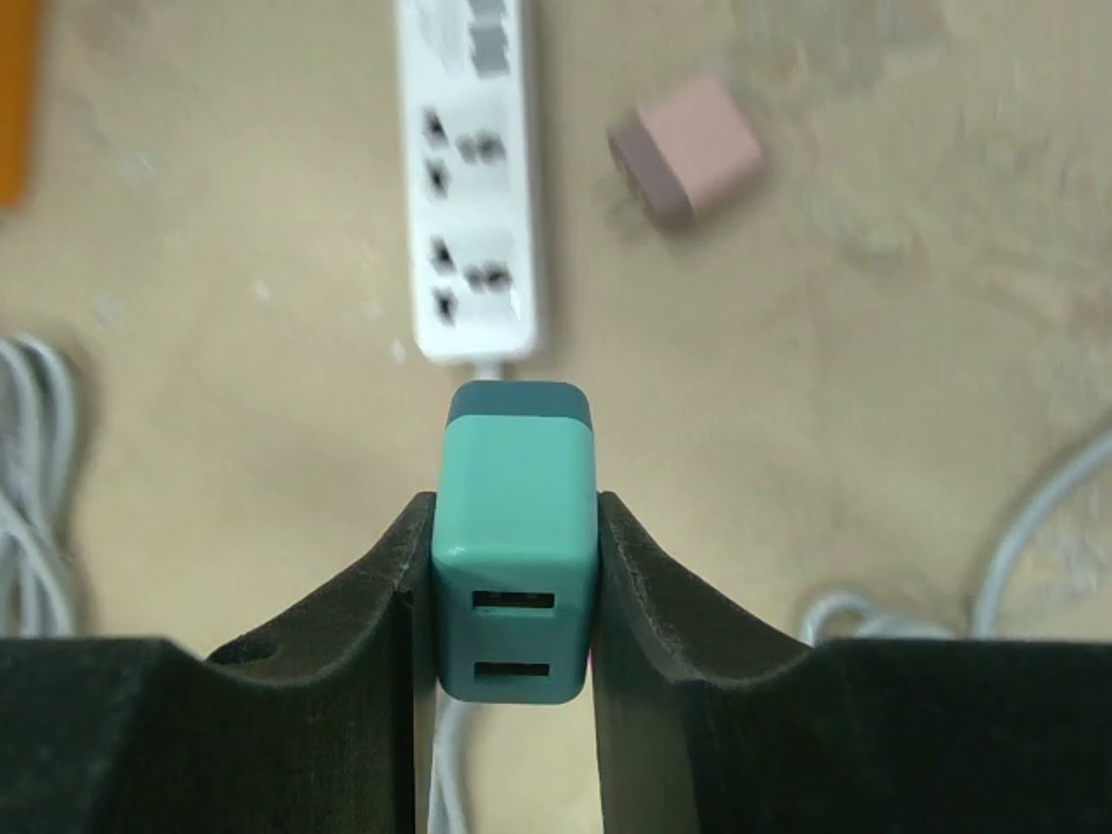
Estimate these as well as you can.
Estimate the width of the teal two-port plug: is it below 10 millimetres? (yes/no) No.
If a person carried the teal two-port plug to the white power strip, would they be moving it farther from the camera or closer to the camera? Farther.
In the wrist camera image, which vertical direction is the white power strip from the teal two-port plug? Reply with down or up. Up.
